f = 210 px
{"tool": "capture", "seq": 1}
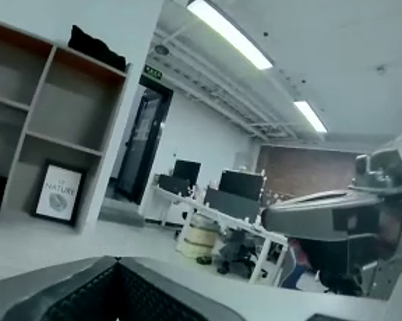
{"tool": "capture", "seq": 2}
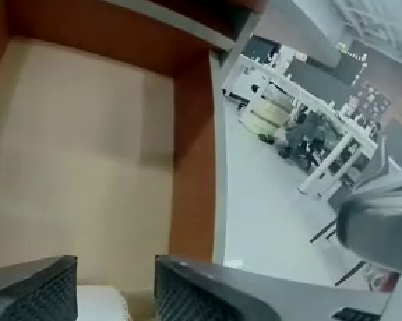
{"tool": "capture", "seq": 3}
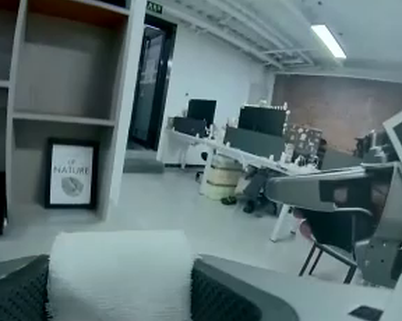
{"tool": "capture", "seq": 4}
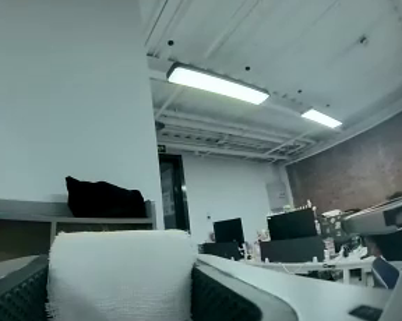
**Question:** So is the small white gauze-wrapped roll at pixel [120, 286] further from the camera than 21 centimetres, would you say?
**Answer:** No.

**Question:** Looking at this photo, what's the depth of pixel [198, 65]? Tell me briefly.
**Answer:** The camera is separated from pixel [198, 65] by 221 centimetres.

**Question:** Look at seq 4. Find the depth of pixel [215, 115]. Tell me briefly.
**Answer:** The camera sees pixel [215, 115] at a depth of 323 centimetres.

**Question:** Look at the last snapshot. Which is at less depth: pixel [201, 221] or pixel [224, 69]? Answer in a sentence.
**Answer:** When pixel [201, 221] and pixel [224, 69] are compared by distance to the camera, the closer is pixel [224, 69].

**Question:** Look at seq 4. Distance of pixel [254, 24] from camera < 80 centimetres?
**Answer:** No.

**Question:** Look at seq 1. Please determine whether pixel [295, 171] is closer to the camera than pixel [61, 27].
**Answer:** No.

